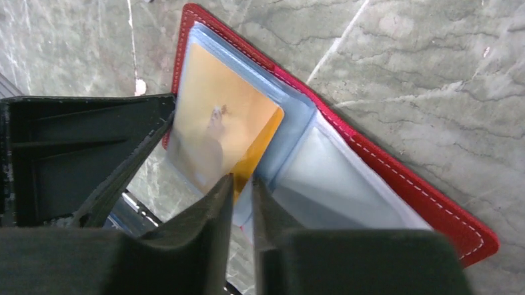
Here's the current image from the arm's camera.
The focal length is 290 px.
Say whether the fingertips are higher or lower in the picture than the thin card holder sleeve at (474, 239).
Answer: higher
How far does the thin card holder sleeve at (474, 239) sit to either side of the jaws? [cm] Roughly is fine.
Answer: right: 8 centimeters
